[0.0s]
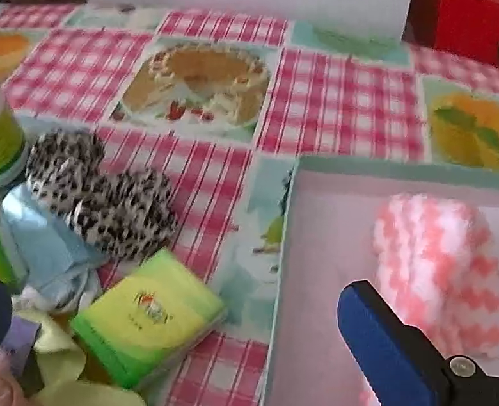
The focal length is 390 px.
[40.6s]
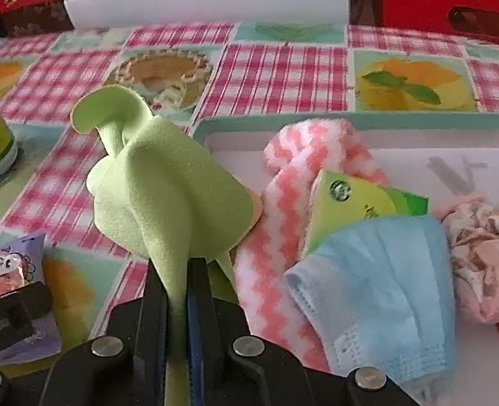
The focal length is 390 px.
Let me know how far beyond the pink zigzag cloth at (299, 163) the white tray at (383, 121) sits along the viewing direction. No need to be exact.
around 4cm
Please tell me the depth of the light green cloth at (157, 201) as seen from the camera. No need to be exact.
around 11cm
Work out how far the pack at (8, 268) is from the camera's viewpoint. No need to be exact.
around 20cm
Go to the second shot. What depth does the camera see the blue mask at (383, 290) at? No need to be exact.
around 16cm
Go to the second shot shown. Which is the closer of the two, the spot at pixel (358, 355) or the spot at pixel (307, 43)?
the spot at pixel (358, 355)
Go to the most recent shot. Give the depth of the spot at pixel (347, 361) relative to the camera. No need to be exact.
around 15cm
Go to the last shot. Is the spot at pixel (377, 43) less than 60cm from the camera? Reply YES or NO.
YES
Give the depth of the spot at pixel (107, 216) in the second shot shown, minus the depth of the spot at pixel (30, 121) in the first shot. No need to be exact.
-16cm
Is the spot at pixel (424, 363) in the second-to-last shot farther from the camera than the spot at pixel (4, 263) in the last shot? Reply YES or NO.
NO
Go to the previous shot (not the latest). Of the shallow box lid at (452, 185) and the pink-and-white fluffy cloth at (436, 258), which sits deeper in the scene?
the shallow box lid
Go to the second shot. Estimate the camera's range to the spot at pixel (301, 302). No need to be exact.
around 17cm
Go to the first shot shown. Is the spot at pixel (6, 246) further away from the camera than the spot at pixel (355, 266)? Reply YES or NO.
NO
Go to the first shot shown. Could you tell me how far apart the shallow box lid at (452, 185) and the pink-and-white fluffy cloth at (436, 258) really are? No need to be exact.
around 11cm
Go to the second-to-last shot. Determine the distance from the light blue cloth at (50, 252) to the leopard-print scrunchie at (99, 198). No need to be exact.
around 4cm
